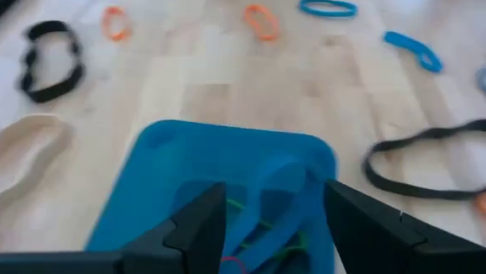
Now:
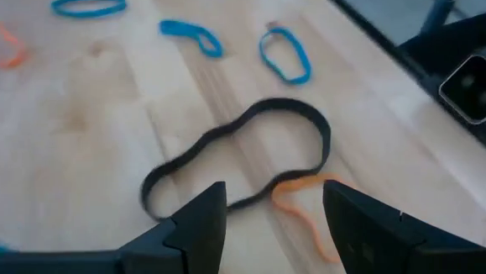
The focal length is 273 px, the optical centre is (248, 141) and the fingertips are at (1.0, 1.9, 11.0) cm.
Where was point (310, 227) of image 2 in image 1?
out of view
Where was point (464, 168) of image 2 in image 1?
out of view
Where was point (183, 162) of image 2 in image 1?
[397, 146]
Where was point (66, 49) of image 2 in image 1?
[307, 36]
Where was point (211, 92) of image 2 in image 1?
[425, 99]
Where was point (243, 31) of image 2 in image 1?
[462, 56]
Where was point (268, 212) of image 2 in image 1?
[470, 211]
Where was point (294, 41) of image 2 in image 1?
out of view
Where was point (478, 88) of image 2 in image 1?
out of view
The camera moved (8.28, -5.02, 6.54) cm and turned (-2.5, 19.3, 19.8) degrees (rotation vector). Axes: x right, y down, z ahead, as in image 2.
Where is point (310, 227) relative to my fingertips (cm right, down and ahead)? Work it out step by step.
In image 1: out of view, so can't triangulate
Depth ≈ 17.4 cm
Right of the camera = (x - centre x) · depth / focal length = (310 - 248) · 17.4 / 273 = 4.0 cm
Down from the camera = (y - centre y) · depth / focal length = (227 - 141) · 17.4 / 273 = 5.5 cm
From the fingertips = (right, down, depth) - fingertips = (4.0, 5.5, 17.4) - (1.0, 1.9, 11.0) = (3.0, 3.6, 6.4) cm
If I closed now, would that point be between the fingertips? no
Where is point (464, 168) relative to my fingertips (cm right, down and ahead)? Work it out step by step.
In image 1: out of view, so can't triangulate
Depth ≈ 20.0 cm
Right of the camera ≈ 16.1 cm
Down from the camera ≈ 2.0 cm
From the fingertips = (right, down, depth) - fingertips = (16.1, 2.0, 20.0) - (1.0, 1.9, 11.0) = (15.1, 0.1, 9.0) cm
If I closed now, would that point be between the fingertips? no
